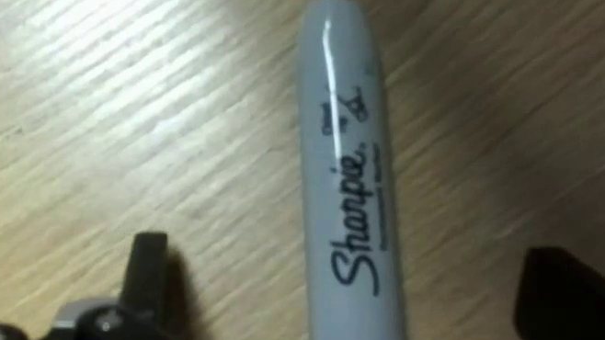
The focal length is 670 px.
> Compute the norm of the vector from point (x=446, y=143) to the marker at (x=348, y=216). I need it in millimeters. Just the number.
33
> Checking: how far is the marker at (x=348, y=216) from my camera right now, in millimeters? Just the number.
164
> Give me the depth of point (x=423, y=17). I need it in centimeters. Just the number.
18.0
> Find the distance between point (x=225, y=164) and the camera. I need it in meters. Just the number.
0.172
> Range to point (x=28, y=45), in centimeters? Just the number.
17.4
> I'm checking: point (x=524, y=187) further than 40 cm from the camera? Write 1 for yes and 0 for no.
0
